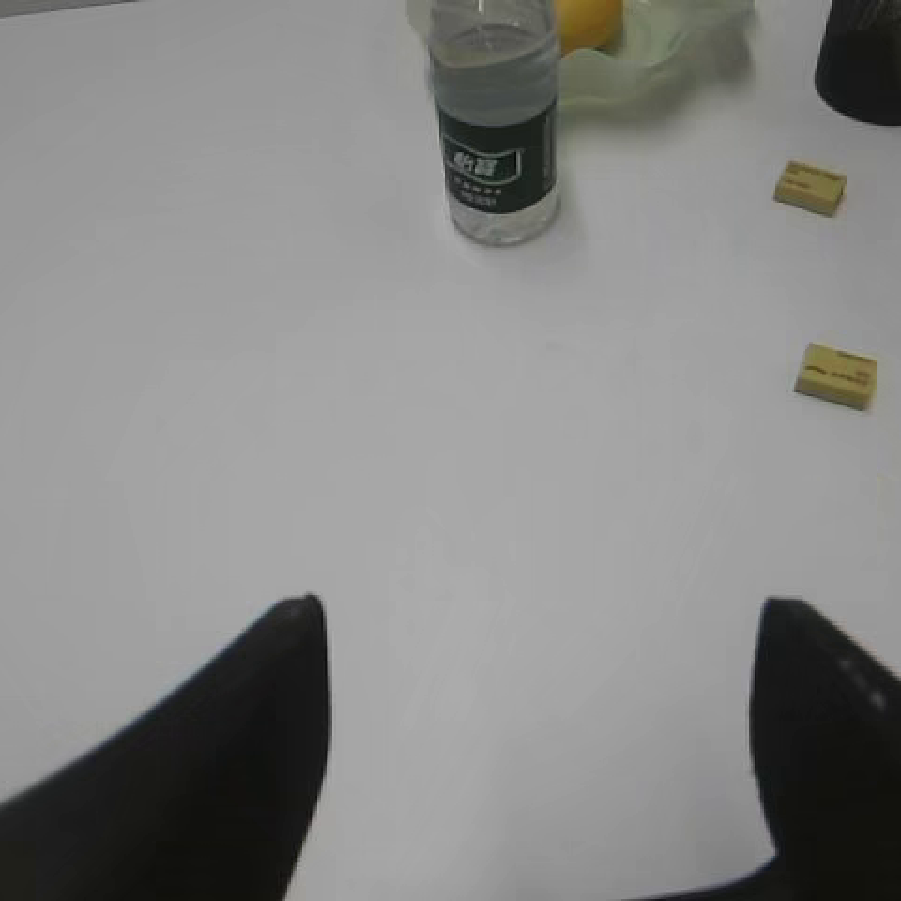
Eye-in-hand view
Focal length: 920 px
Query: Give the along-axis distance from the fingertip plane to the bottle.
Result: 348 mm.
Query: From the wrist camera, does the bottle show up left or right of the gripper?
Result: Left.
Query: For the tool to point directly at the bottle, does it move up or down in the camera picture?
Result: Up.
